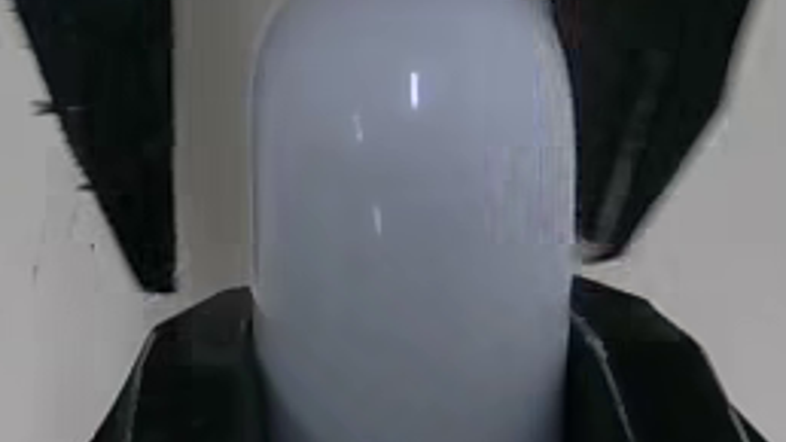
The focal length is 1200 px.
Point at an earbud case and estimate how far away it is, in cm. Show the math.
Pixel: (412, 199)
Endpoints: (254, 308), (567, 304)
Apparent span = √((567 − 254)² + (308 − 304)²) = 313 px
Real span ≈ 2.0 cm
Distance = focal length × real span ÷ apparent span = 1200 × 2.0 ÷ 313 = 7.7 cm
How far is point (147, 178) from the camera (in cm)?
9.5
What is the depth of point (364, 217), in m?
0.072
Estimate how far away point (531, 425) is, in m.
0.075
